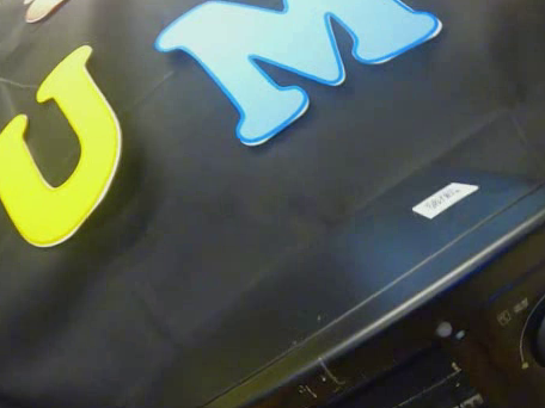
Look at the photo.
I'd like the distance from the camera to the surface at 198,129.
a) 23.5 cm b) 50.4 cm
b
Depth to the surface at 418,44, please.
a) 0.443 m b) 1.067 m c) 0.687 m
a
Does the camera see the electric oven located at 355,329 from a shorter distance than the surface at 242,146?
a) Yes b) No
a
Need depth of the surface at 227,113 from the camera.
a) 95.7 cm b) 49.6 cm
b
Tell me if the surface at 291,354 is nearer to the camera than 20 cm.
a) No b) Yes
b
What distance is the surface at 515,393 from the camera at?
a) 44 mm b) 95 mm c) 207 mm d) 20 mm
b
